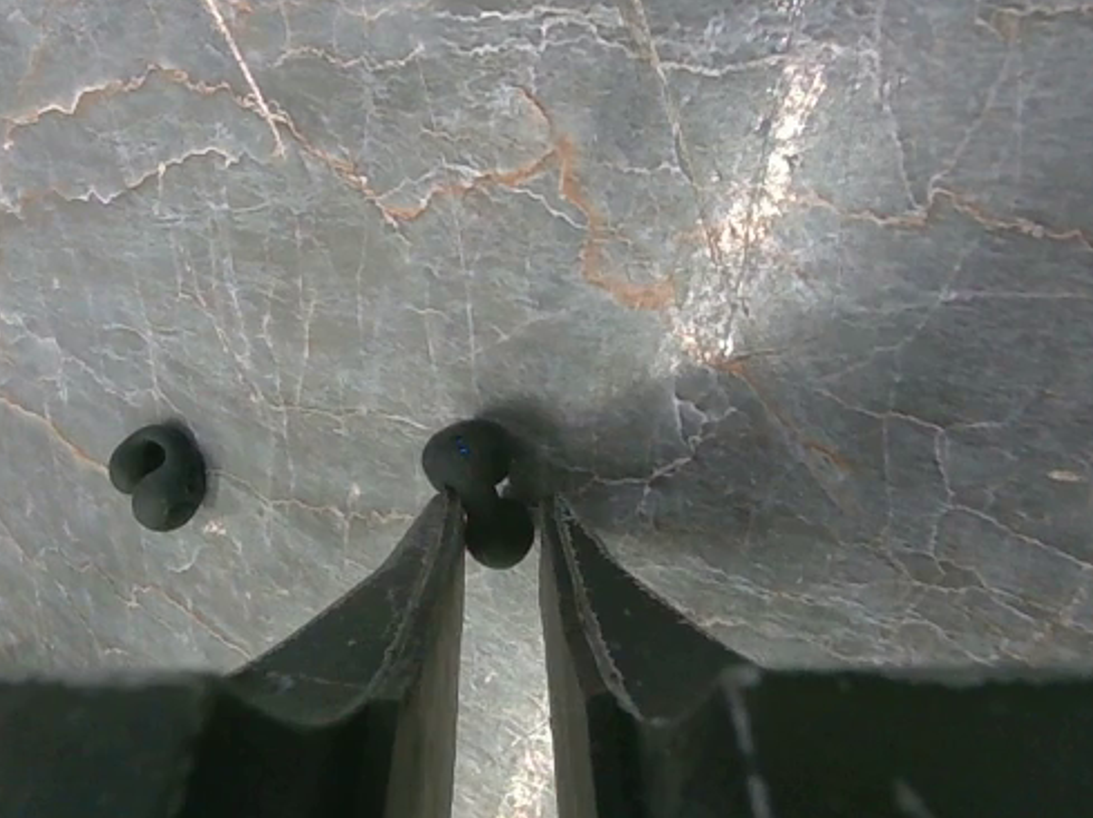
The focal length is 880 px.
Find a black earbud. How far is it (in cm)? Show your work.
Position in the image: (157, 463)
Endpoints: (135, 435), (191, 518)
Span in pixels = sqrt((191 - 135)^2 + (518 - 435)^2) = 100 px
Actual span ≈ 2.4 cm
Depth = focal length * actual span / span in pixels = 880 * 2.4 / 100 = 21.1 cm
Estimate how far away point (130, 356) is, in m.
0.216
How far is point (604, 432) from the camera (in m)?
0.144
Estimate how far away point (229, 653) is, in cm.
22.8
